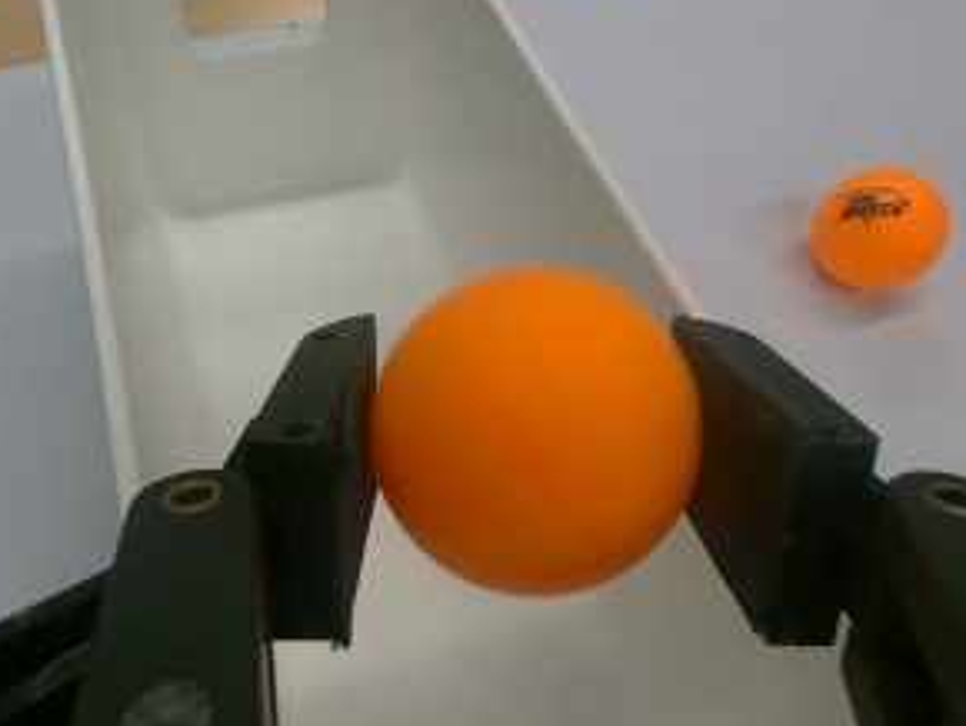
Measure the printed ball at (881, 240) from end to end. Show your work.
Physical size ≈ 3.9 cm
Edges: (881, 171), (881, 291)
Size in pixels = 291 − 171 = 120 px
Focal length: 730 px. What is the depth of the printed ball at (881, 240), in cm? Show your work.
Distance = focal length × physical size / size in pixels = 730 × 3.9 / 120 = 23.7 cm
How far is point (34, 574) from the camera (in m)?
0.19
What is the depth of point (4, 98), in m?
0.28
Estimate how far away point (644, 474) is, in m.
0.08
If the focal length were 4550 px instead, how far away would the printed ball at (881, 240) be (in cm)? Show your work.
Distance = focal length × physical size / size in pixels = 4550 × 3.9 / 120 = 147.9 cm
